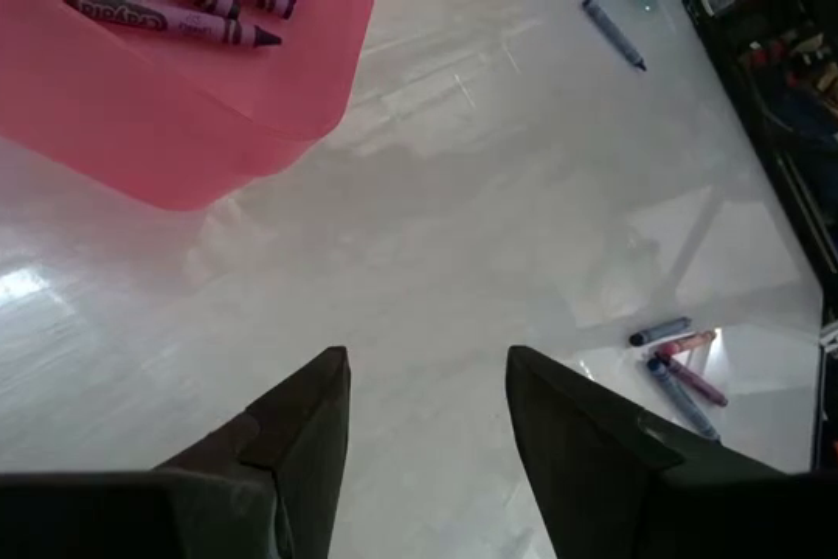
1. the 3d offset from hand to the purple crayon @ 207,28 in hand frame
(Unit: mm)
74 left; 81 up; 105 forward
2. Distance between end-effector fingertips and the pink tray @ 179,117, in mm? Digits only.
81
